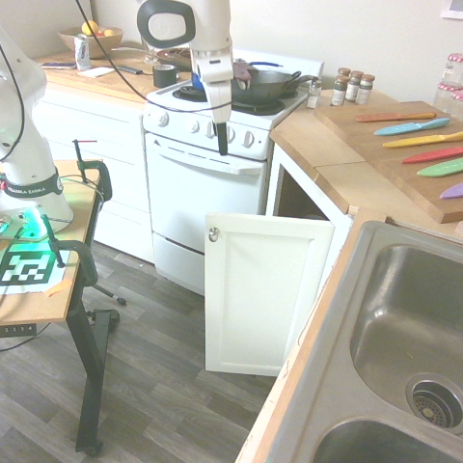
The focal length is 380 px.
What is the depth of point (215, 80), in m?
0.74
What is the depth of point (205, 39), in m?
0.73
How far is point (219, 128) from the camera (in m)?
0.83
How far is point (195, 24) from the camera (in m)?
0.71
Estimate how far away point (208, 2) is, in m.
0.69
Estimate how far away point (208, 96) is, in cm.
74.9
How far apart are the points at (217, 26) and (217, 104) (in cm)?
14.1
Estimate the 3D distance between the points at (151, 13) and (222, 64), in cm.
15.4
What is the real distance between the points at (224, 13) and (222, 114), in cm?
18.0
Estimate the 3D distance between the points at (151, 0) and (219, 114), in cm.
23.2
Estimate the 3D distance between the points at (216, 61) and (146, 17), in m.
0.15
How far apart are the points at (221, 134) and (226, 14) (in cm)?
23.3
